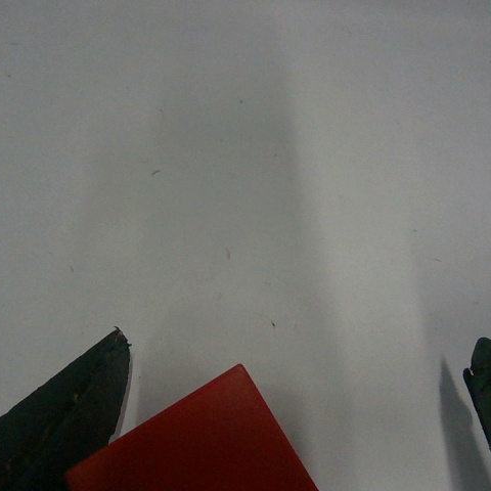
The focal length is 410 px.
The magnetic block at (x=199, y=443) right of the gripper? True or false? False.
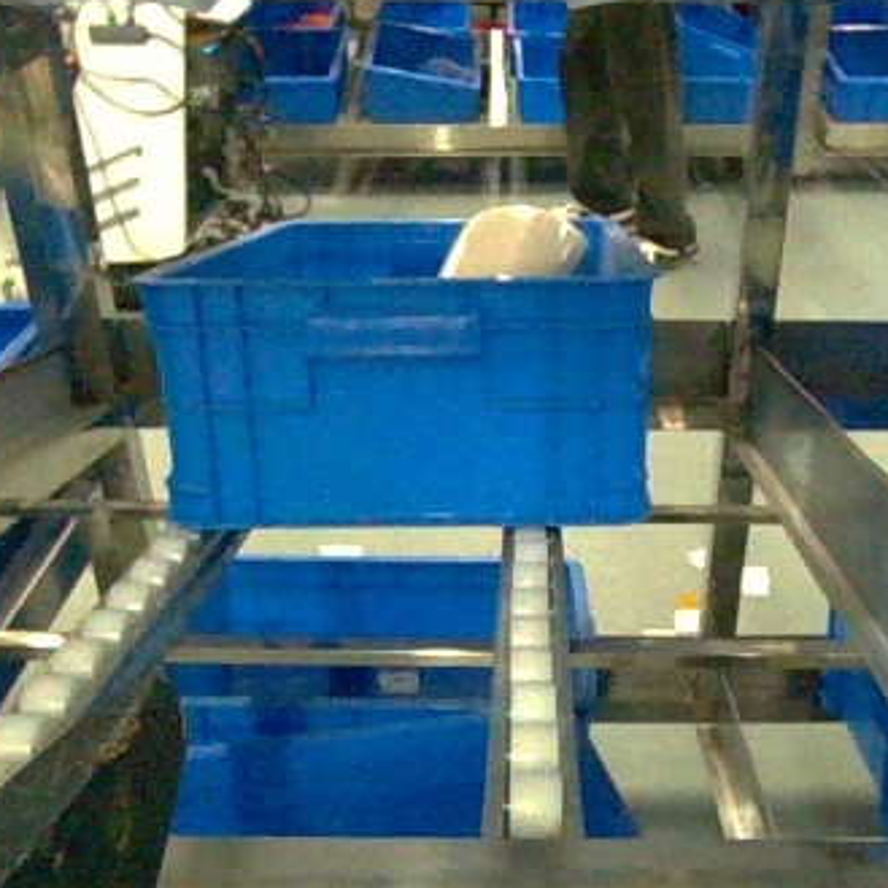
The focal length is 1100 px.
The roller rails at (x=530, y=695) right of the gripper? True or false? False.
